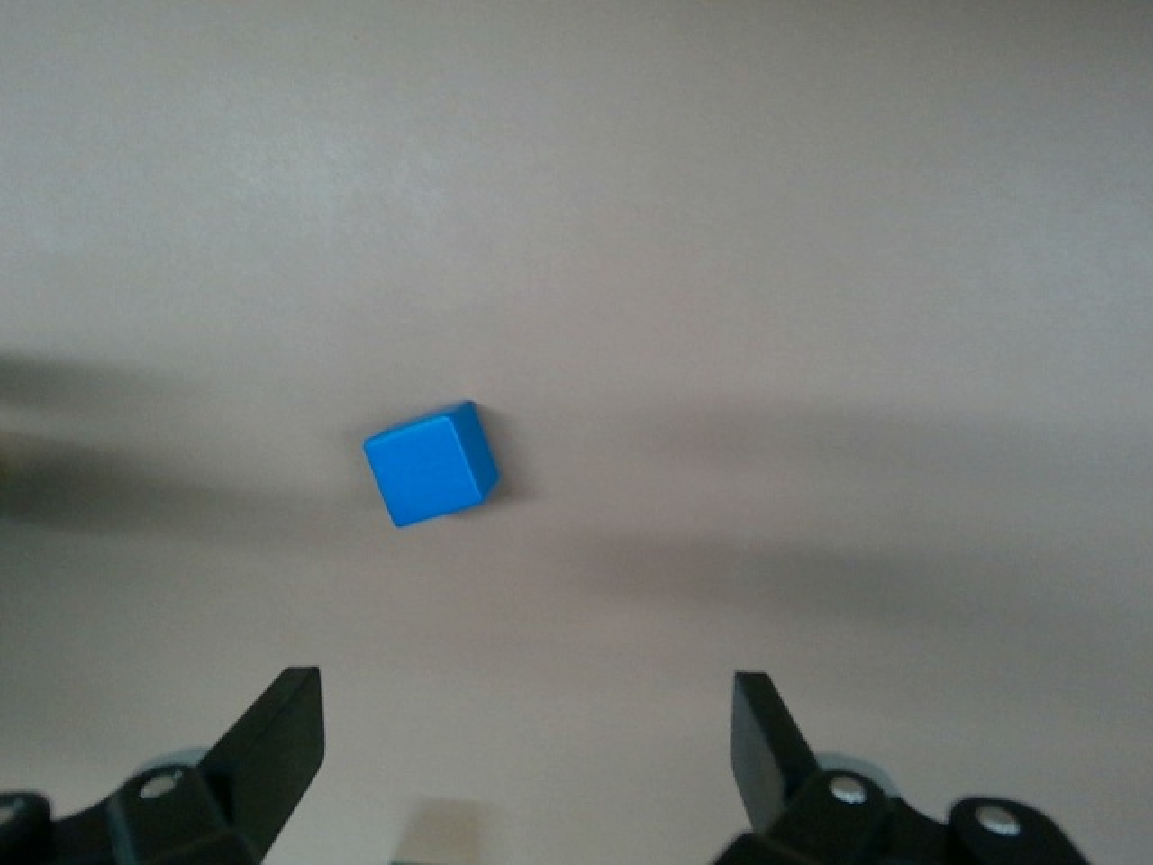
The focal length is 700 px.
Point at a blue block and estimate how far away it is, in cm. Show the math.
Position in the image: (435, 467)
Edges: (416, 419), (449, 512)
Size in the image = √((449 - 416)² + (512 - 419)²) = 99 px
Real size ≈ 5.0 cm
Distance = focal length · real size / size in the image = 700 · 5.0 / 99 = 35.4 cm
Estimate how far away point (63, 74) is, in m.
0.374
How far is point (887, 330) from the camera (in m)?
0.375
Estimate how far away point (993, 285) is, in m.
0.367
